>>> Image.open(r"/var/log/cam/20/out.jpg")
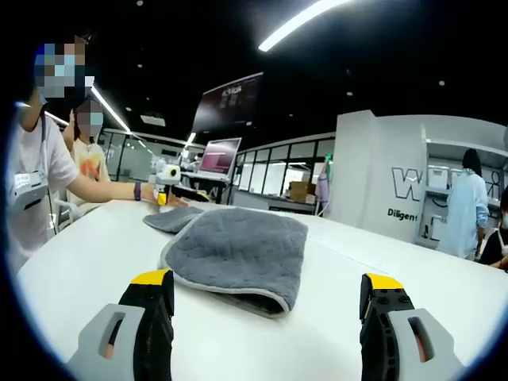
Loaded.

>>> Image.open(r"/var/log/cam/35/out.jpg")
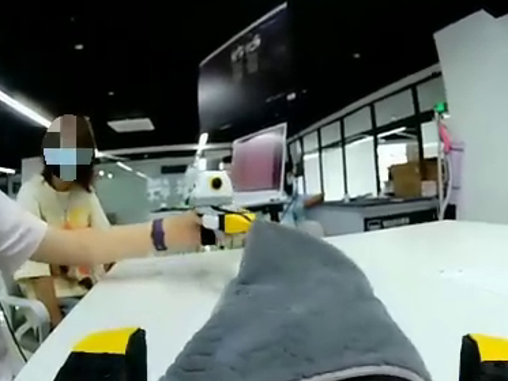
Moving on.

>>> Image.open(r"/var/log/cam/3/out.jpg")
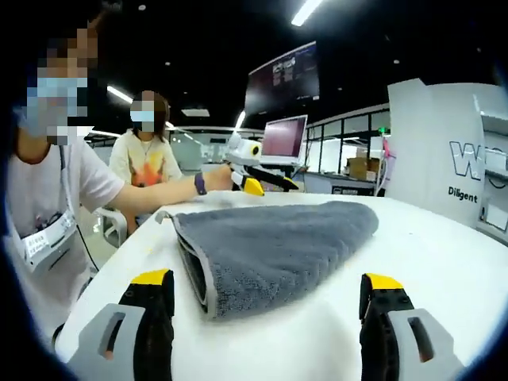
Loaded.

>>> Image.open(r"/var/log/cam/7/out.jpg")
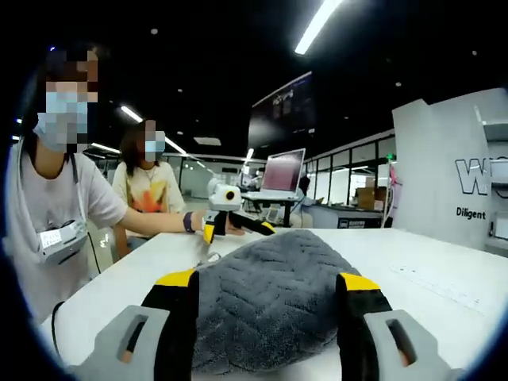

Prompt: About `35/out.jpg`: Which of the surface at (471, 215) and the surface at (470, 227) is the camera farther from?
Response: I'd go with the surface at (471, 215).

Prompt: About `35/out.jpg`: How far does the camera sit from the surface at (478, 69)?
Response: It's 74.2 inches away.

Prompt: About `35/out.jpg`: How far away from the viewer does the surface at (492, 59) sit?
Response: Roughly 68.5 inches from the viewpoint.

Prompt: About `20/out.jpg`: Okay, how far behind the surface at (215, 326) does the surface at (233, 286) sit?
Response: 1.5 inches farther.

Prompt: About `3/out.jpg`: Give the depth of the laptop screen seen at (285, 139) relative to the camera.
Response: The depth is 32.6 inches.

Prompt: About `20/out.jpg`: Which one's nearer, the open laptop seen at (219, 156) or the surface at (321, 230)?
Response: Going with the surface at (321, 230).

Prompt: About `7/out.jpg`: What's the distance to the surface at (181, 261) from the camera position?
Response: Maybe 11.1 inches.

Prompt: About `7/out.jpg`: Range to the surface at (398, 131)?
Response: Its depth is about 75.0 inches.

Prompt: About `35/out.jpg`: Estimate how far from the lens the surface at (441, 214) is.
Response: Close to 89.5 inches.

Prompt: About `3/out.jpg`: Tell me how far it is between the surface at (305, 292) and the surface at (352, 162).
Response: 136.0 inches or so.

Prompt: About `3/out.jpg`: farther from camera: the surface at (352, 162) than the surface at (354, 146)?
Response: no

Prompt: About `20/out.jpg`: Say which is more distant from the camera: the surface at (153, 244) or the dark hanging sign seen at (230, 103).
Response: The dark hanging sign seen at (230, 103) is further.

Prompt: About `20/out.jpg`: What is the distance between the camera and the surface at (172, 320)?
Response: It's 3.6 inches away.

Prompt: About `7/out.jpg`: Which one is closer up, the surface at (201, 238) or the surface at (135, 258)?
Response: It's the surface at (135, 258).

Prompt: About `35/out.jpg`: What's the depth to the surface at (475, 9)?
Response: I'd estimate 67.0 inches.

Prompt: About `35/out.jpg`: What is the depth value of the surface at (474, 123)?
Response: Depth: 78.7 inches.

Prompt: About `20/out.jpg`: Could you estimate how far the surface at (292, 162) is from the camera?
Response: The camera is 185.1 inches from the surface at (292, 162).

